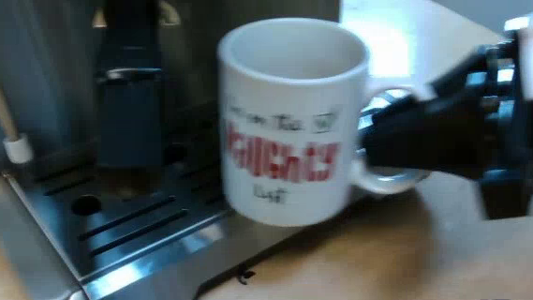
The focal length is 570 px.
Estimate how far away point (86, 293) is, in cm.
31.1
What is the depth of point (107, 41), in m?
0.22
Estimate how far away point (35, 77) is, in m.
0.34
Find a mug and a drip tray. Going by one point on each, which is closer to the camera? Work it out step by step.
Mug: at (291, 125), depth ≈ 28.9 cm
Drip tray: at (132, 223), depth ≈ 34.7 cm
Depths: 28.9 < 34.7
Closer to the camera: mug
